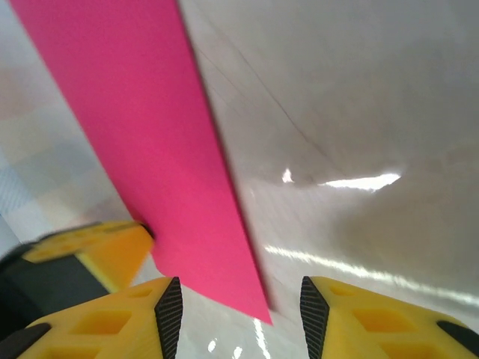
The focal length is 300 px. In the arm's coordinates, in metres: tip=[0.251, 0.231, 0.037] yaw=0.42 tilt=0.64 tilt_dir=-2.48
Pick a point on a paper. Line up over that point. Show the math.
Paper: pixel (118, 57)
Going straight down, the gripper lands at: (284, 238)
Gap right in the picture ≈ -0.077 m
Gap up in the picture ≈ 0.058 m
Picture right, in the arm's axes = (cos(yaw), sin(yaw)) = (cos(0.42), sin(0.42)) = (0.913, 0.408)
Picture up, in the arm's axes = (-sin(yaw), cos(yaw)) = (-0.408, 0.913)
Move = gap right · picture right + gap up · picture up = -0.077 · (0.913, 0.408) + 0.058 · (-0.408, 0.913) = (-0.094, 0.022) m
Goal = tip + move = (0.251, 0.231) + (-0.094, 0.022) = (0.157, 0.253) m
Length of the move = √((-0.094)² + 0.022²) = 0.097 m
Lined up already (within 0.02 m)? 0.097 ≥ 0.02, so no
